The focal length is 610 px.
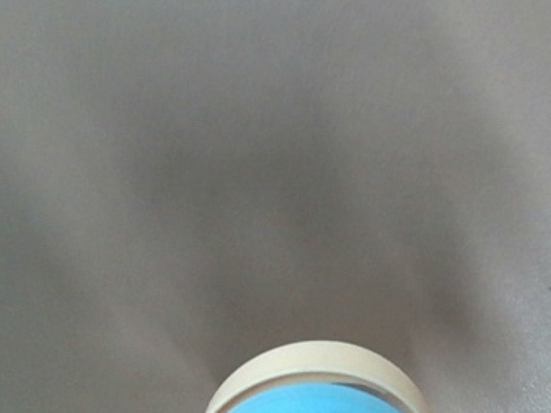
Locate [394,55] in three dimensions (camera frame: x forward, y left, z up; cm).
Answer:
(20.1, -4.0, 5.0)

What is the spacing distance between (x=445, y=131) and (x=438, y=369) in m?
0.079

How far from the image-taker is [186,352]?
0.214 m

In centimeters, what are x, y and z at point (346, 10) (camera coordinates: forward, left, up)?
(20.6, -2.4, 6.6)

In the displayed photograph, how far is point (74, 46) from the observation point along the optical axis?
0.747 ft

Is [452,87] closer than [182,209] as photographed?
Yes

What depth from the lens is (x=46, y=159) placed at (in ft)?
0.750

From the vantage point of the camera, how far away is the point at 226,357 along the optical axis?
0.211 metres

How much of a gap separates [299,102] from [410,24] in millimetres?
45

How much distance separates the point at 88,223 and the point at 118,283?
0.078ft

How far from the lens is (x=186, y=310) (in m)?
0.215

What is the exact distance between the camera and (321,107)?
0.206 m

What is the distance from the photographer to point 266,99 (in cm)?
21.1

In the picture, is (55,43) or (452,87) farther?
(55,43)

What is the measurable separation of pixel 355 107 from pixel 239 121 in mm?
40

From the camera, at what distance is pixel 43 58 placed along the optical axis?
23.0 centimetres

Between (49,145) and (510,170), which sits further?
(49,145)

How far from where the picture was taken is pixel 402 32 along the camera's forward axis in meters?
0.201

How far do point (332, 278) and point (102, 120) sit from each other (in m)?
0.098

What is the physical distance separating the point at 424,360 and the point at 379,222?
0.158ft

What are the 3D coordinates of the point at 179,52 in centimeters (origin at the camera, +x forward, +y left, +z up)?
(21.9, 3.2, 5.3)
